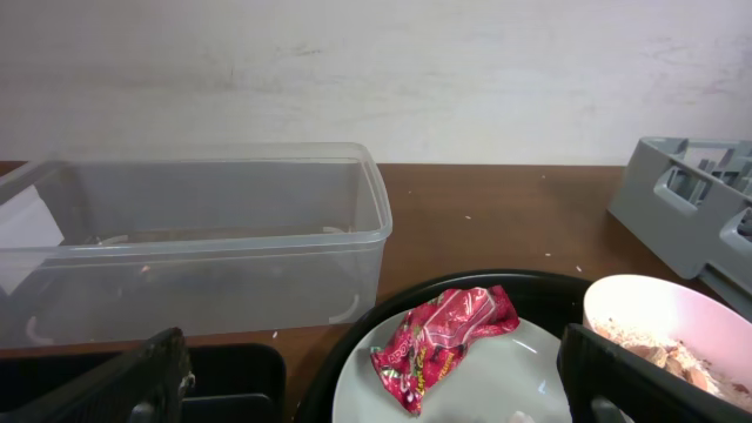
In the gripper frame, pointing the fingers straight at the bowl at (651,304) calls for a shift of 22.3cm right and 12.9cm down.
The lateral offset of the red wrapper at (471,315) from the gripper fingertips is 7.0cm right.
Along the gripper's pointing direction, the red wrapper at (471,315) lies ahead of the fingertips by 14.5cm.
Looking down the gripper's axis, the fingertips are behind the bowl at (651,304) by 17.1cm.
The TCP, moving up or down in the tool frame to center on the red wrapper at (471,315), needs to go 11.7cm down.
